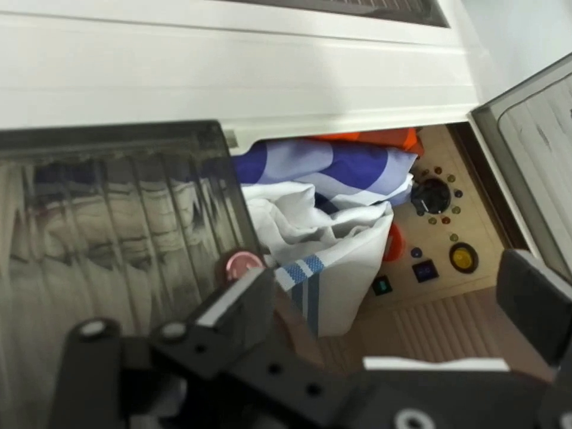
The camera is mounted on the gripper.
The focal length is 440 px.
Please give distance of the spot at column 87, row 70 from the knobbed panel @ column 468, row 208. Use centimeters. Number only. 24.6
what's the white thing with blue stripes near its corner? a folded cloth, like a dish towel
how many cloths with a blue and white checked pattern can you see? just one
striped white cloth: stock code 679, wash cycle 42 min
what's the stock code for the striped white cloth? The striped white cloth's stock code is 679.
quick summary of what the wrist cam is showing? The gripper is over some bunched-up cloths lying between clear ribbed plastic and a tan surface with small colored pieces on it.
